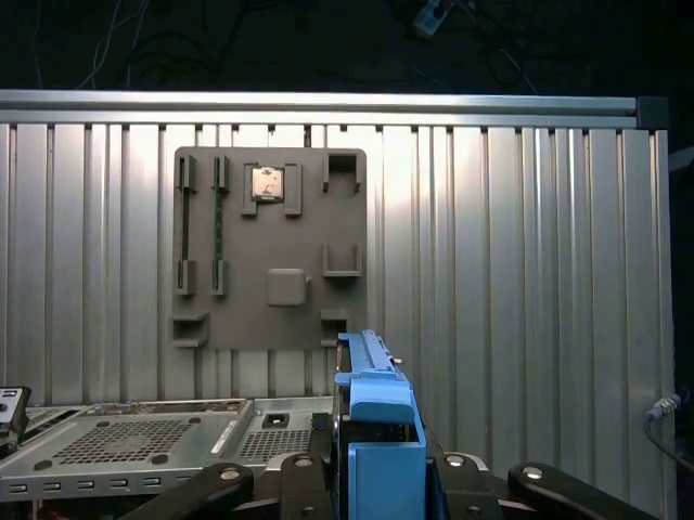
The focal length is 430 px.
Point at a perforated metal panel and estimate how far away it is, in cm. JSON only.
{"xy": [131, 439], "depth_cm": 34.4}
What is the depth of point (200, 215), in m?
0.46
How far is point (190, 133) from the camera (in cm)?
46.9
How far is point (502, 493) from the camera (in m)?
0.10
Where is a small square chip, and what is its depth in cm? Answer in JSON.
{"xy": [268, 182], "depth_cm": 45.5}
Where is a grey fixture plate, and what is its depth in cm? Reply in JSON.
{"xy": [272, 249], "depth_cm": 46.1}
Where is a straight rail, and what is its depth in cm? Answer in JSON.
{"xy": [326, 105], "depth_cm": 48.0}
